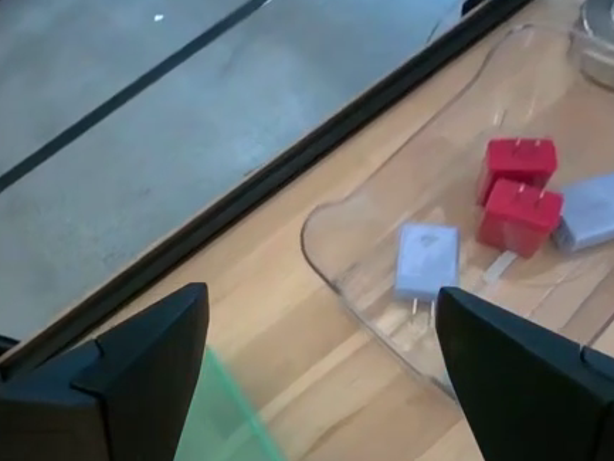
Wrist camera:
**Question:** Which side should I shove the blue block @ [606, 213] from, right or left, so it slides out of the frame across the more distant side edge?
**Answer:** right

**Question:** If the camera image were mistakenly flipped horizontally, would the red block @ [521, 219] appear to the left or right of the gripper?
**Answer:** left

**Question:** Hand placement for shoving the red block @ [521, 219] away from the gripper: left or right side of it, from the camera's view?
**Answer:** left

**Question:** Would pushing the blue block @ [606, 213] toward the gripper mean moving it leftward in the camera's view?
**Answer:** yes

